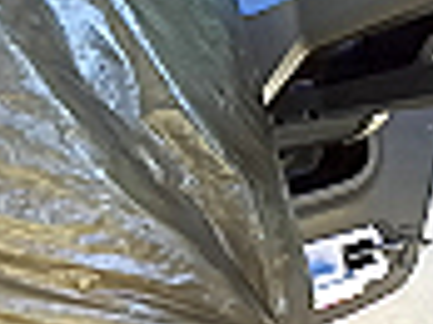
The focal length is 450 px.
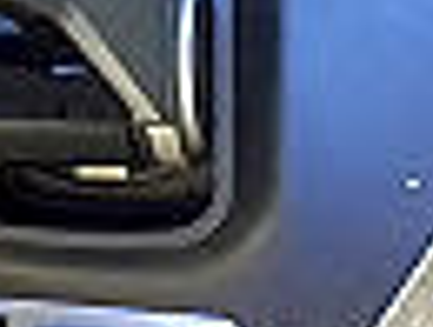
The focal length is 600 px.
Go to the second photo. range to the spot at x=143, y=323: 391 millimeters
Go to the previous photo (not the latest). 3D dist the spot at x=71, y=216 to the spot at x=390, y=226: 456 millimeters
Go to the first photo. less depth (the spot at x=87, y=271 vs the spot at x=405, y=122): the spot at x=87, y=271
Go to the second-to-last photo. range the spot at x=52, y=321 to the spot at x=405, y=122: 497 millimeters
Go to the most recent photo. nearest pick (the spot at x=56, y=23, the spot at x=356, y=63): the spot at x=56, y=23
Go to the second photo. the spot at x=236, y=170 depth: 379 millimeters
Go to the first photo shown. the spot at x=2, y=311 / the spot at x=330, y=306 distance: 427 millimeters
